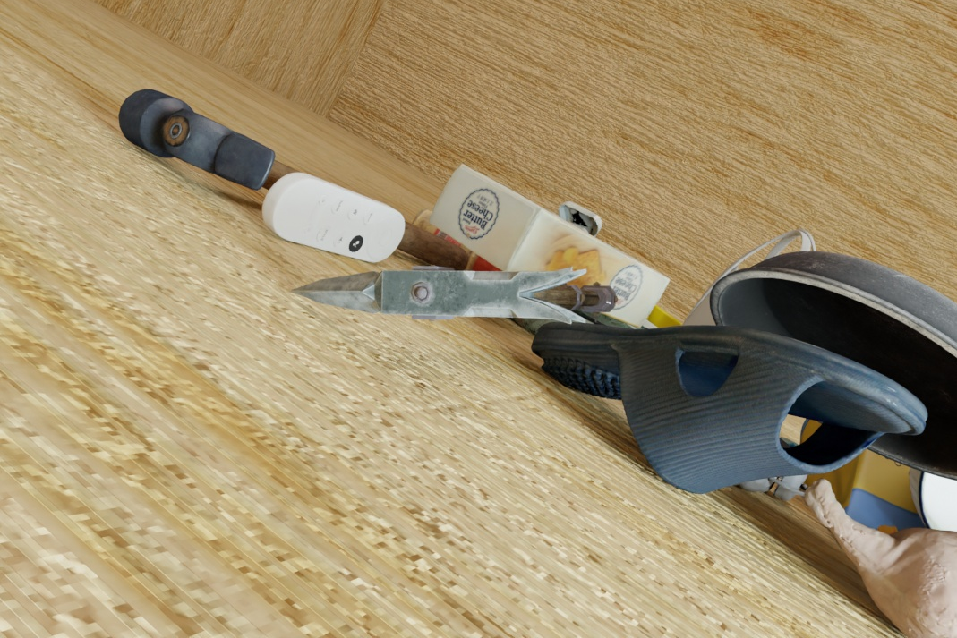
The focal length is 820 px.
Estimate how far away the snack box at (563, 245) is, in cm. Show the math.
Endpoints: (440, 197), (664, 292)
Actual span: about 21.1 cm
Span in the image = sqrt((664 - 440)^2 + (292 - 197)^2) = 243 px
Distance from the camera = focal length * actual span / span in the image = 820 * 21.1 / 243 = 71.2 cm
